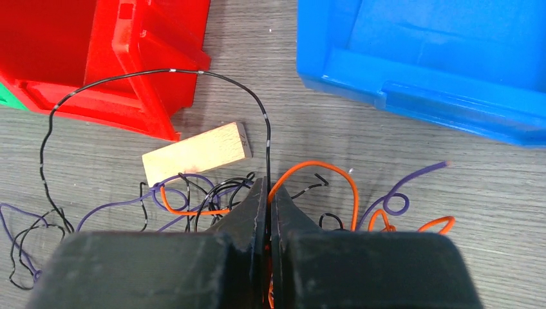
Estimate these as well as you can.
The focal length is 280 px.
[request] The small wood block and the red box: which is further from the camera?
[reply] The more distant is the red box.
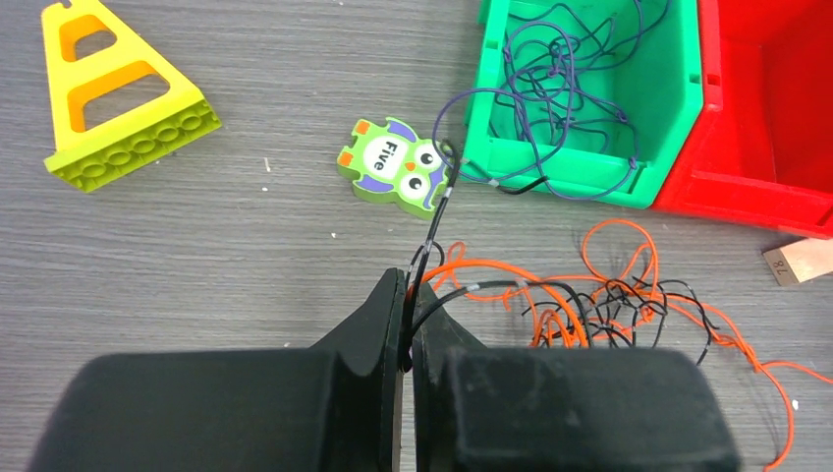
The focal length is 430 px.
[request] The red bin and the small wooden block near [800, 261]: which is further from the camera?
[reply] The more distant is the red bin.
